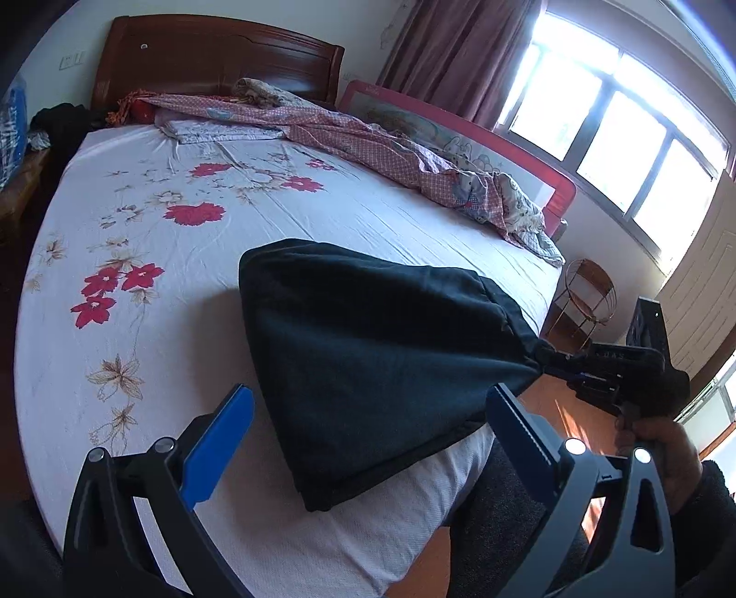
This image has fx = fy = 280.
distance camera the black pants at pixel <368, 362>
=> Measured from the camera, the black pants at pixel <368, 362> are 220 millimeters away.
Compare the bed at pixel <192, 256> with point <318, 120>: which one is closer to the camera?
=> In the comparison between the bed at pixel <192, 256> and point <318, 120>, the closer to the camera is the bed at pixel <192, 256>.
So how much further back is point <513, 147> than point <450, 451>, then?
=> The depth gap between point <450, 451> and the farther point <513, 147> is 948 millimeters.
Which object has the greater depth, point <151, 438> or point <185, 248>?
=> Of the pair point <151, 438> and point <185, 248>, the one farther out is point <185, 248>.
Tell me the distance from the camera to point <408, 503>.
=> The scene depth at point <408, 503> is 186 millimeters.
If I'm looking through this camera, how far away is point <184, 282>?
=> Looking through the camera, point <184, 282> is about 264 millimeters away.
Tell me how far it is between the black pants at pixel <368, 362> and point <151, 438>.
=> In the real scene, the black pants at pixel <368, 362> and point <151, 438> are separated by 181 millimeters, point to point.
